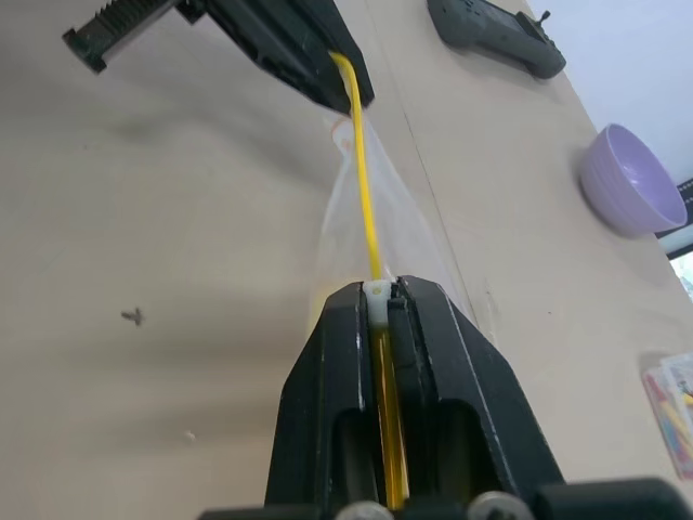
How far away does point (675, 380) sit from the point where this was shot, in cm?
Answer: 39.4 cm
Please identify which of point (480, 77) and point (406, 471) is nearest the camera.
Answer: point (406, 471)
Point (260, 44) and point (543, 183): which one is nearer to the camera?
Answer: point (260, 44)
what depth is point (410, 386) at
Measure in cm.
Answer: 6.4 cm
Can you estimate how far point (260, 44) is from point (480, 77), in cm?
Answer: 37.4 cm
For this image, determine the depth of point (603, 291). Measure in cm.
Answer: 41.7 cm
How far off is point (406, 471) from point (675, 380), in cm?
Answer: 45.4 cm
